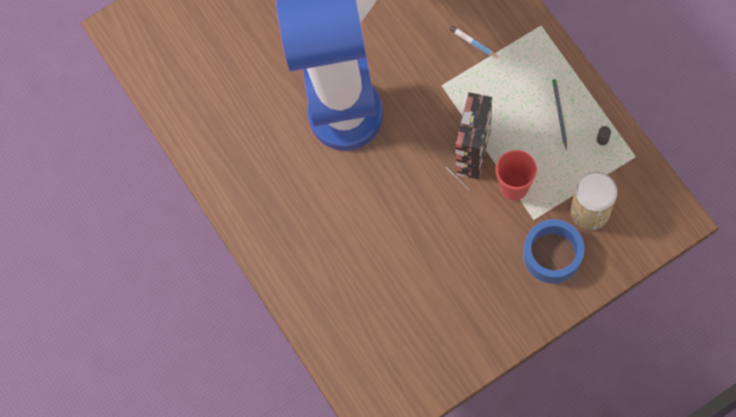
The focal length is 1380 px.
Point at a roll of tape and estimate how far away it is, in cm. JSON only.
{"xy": [560, 230], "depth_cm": 229.7}
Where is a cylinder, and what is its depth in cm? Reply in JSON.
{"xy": [603, 135], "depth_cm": 232.4}
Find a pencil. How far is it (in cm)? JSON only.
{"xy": [560, 112], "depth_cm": 237.4}
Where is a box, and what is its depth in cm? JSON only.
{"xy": [473, 135], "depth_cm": 220.7}
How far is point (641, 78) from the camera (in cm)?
307.8
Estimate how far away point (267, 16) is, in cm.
247.3
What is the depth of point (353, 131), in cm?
236.2
